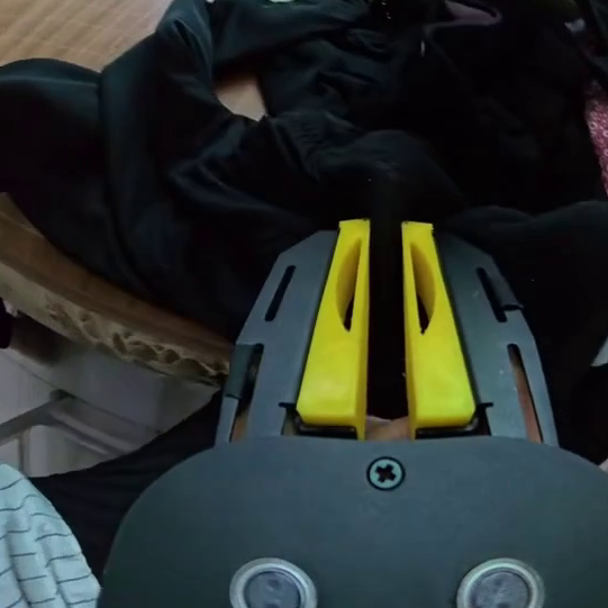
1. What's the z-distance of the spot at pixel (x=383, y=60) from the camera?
The camera is 37.6 cm from the spot at pixel (x=383, y=60).
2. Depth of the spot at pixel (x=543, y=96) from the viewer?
About 24.5 cm.
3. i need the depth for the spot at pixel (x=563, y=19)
It's roughly 19.5 cm from the lens.
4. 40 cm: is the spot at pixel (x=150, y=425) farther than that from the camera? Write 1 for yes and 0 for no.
1
